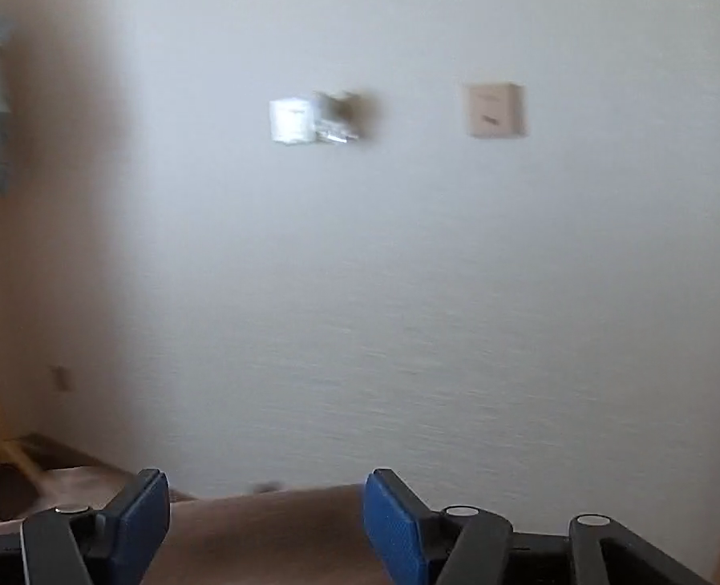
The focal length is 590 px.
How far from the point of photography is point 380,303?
120.4 cm

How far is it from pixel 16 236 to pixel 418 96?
1451 millimetres

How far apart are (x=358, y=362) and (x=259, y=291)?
0.284 meters

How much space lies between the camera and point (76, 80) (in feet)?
4.941

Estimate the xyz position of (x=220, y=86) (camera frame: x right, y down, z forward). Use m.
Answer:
(-0.300, -0.473, 1.281)

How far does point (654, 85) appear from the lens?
0.871 meters

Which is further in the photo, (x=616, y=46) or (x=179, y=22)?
(x=179, y=22)

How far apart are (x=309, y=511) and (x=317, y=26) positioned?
3.676 ft

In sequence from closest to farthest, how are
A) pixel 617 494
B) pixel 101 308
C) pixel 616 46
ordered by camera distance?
1. pixel 616 46
2. pixel 617 494
3. pixel 101 308

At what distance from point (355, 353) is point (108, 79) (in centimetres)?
97.9

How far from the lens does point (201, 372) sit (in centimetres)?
149.2

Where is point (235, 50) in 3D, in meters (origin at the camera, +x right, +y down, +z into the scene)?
(-0.260, -0.547, 1.248)

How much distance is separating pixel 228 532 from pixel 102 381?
169.9cm

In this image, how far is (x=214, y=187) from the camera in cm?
134.8

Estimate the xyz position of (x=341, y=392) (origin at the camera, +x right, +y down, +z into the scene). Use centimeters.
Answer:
(-3.9, 21.5, 129.1)

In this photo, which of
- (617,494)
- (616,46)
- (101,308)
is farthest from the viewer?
(101,308)

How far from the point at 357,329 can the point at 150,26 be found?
91.2cm

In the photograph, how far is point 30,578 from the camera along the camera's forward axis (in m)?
0.063

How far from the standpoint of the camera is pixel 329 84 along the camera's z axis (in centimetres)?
115.9

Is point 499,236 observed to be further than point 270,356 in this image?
No

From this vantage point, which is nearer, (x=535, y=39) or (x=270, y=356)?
(x=535, y=39)

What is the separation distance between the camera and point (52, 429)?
195.8 cm

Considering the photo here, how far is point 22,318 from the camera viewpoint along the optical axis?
188.7cm
